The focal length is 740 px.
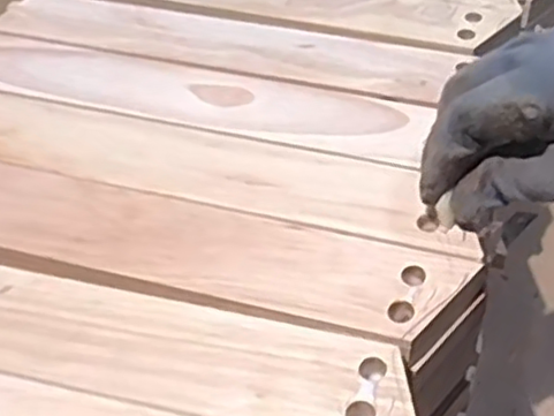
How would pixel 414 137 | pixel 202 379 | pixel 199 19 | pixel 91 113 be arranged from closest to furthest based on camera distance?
pixel 202 379, pixel 414 137, pixel 91 113, pixel 199 19

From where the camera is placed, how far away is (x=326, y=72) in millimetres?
389

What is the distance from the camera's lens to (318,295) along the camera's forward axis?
0.29 metres

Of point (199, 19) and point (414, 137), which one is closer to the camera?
point (414, 137)

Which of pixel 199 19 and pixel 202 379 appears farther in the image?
pixel 199 19

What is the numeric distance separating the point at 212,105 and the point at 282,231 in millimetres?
94

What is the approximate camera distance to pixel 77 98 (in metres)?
0.40

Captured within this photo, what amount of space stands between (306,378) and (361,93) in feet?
0.53

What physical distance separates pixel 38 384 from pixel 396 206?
0.500 feet

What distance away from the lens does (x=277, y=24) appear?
421 mm

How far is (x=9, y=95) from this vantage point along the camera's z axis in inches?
15.81

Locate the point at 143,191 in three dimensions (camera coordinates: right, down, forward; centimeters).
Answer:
(-5.8, -0.7, 34.5)

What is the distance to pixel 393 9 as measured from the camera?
0.42m

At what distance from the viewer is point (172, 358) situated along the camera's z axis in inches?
11.23

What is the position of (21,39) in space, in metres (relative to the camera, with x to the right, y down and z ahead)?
(-0.138, -0.093, 0.437)

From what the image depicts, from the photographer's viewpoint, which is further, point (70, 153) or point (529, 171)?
point (70, 153)

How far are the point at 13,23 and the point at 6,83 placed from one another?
0.184ft

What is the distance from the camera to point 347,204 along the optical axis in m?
0.32

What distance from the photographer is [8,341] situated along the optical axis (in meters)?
0.30

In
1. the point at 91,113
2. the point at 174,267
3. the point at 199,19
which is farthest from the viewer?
the point at 199,19

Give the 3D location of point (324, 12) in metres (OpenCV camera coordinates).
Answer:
(0.027, -0.112, 0.422)

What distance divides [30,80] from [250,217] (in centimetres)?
15.8

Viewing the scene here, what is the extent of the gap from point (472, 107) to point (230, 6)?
0.21m
